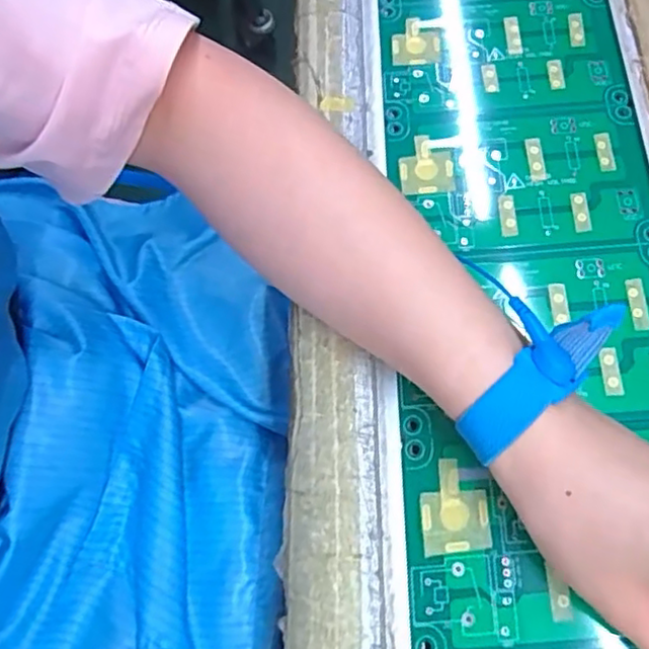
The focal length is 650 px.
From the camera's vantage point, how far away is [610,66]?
0.33m

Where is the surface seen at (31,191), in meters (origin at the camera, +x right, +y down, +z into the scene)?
(-0.206, -0.099, 0.499)

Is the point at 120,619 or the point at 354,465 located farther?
the point at 120,619

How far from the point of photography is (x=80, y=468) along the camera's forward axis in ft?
1.36

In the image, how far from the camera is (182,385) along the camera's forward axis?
0.47m

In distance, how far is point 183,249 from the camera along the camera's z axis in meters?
0.49

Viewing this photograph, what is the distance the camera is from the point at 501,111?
33.8cm

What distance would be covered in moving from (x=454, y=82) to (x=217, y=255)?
0.22 meters

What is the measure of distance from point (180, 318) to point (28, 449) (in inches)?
4.76

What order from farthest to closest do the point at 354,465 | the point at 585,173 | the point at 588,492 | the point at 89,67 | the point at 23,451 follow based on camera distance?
the point at 23,451, the point at 585,173, the point at 354,465, the point at 89,67, the point at 588,492

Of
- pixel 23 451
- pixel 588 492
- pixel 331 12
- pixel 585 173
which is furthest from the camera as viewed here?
pixel 23 451

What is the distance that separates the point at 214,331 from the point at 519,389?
28.2 cm

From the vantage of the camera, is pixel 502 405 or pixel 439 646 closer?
pixel 502 405

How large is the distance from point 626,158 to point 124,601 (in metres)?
0.39

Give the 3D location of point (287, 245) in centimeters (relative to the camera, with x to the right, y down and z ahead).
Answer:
(-1.4, -3.5, 27.9)

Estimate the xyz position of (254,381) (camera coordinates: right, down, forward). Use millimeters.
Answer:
(-45, 36, 473)

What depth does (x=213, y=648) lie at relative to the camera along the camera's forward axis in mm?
425

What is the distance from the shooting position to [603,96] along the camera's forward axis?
327 mm

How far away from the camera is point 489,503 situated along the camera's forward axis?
285 mm

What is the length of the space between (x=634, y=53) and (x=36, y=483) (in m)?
0.41

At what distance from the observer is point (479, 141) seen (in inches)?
13.18

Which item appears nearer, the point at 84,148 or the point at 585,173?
the point at 84,148

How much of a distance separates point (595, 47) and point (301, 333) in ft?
0.77
